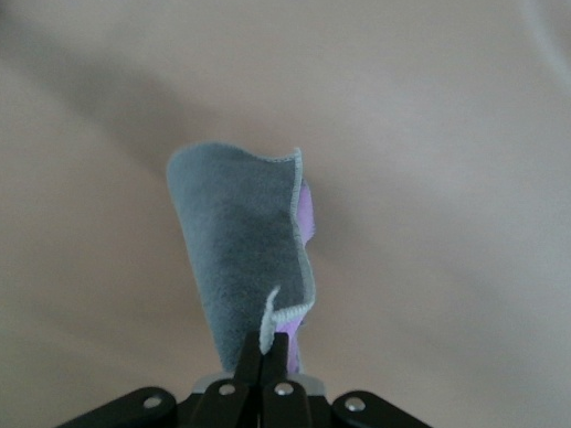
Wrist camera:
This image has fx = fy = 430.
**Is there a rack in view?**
no

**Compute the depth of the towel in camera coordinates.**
18.1 centimetres

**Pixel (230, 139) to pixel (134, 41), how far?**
14.5 centimetres

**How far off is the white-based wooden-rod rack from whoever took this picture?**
I don't see the white-based wooden-rod rack anywhere in the frame.

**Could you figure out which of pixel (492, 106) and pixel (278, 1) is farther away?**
pixel (492, 106)

